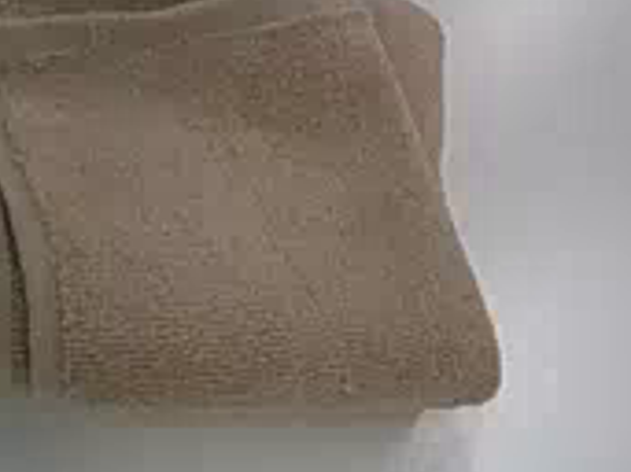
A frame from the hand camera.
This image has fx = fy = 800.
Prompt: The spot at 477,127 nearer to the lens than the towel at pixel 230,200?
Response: no

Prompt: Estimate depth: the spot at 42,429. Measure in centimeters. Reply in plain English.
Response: From where the picture was taken, the spot at 42,429 is about 23.9 cm away.

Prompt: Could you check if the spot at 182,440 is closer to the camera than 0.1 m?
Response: no

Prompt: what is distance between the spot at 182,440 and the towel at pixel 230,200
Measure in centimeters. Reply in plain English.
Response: The towel at pixel 230,200 lies at a distance from the spot at 182,440 of about 8.7 cm.

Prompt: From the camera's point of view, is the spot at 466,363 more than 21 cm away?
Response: yes

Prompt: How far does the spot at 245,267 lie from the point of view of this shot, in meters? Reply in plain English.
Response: In camera coordinates, the spot at 245,267 has a depth of 0.282 m.

